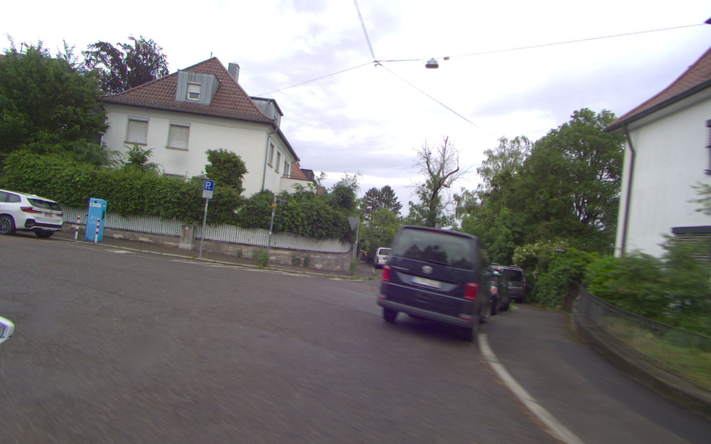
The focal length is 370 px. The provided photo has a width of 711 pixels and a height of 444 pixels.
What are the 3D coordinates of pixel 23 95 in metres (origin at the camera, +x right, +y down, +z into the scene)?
(-17.13, -6.78, 18.79)

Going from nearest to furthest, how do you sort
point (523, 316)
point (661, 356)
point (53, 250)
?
point (661, 356) → point (53, 250) → point (523, 316)

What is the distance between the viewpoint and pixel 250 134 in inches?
895

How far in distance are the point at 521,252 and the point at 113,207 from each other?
68.6 feet

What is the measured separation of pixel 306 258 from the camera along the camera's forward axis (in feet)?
62.0

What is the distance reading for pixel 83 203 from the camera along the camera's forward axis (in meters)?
17.7

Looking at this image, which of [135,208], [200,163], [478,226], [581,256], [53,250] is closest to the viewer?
[53,250]

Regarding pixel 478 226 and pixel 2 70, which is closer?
pixel 2 70

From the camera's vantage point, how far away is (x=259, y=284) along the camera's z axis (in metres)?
9.72

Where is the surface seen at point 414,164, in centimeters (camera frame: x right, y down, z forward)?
(607, -689, 3847)

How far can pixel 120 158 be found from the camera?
22536 mm

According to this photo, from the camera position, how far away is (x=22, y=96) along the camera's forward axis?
61.7 feet

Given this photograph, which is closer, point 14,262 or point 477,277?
point 477,277

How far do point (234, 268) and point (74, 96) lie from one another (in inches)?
641

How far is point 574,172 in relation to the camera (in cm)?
2014

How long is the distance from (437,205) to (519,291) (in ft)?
67.7

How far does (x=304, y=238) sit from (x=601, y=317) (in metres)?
13.8

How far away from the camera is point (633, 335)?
7279 millimetres

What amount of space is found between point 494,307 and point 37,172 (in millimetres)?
21177

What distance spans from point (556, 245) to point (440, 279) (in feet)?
43.3

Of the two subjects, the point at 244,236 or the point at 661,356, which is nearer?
the point at 661,356

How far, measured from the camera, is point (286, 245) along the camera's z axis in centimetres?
1842

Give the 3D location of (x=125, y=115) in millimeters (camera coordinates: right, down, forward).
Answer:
(-14300, -6930, 22564)
